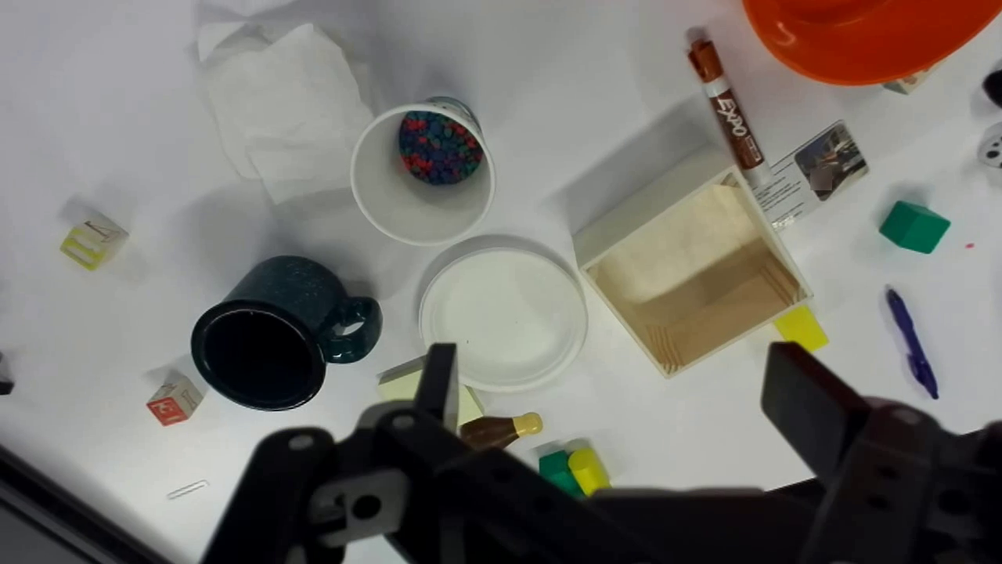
**Turn the picture a quarter turn counterclockwise: would the green notched block at (917, 225) be below or above the dark mug at (266, 339)?
A) below
B) above**
B

**Which would a vertical shutter slit moving right-to-left across the frame expose first, the dark mug at (266, 339) or the cup at (426, 214)?
A) the cup
B) the dark mug**
A

**If the arm carries something sideways from the green notched block at (917, 225) to the cup at (426, 214), which direction does it move across the picture, right or left?
A) right
B) left**
B

**If the picture were mirrored top-to-bottom, would the cup at (426, 214) then sit nearer the top edge than the dark mug at (266, 339)?
A) no
B) yes**
A

